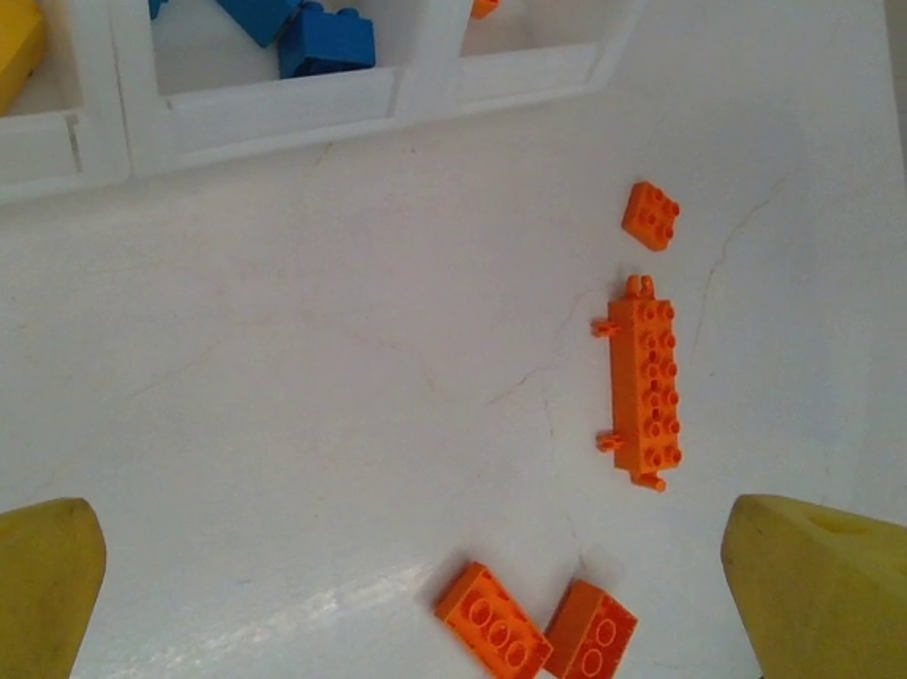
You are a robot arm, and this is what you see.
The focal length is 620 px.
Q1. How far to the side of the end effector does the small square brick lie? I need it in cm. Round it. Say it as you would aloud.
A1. Right fourteen centimetres

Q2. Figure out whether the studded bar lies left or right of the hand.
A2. Right

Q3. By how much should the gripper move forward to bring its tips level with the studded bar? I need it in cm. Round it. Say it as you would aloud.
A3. Twenty-two centimetres

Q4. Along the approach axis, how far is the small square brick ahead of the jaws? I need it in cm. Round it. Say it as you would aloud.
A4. Twenty-eight centimetres

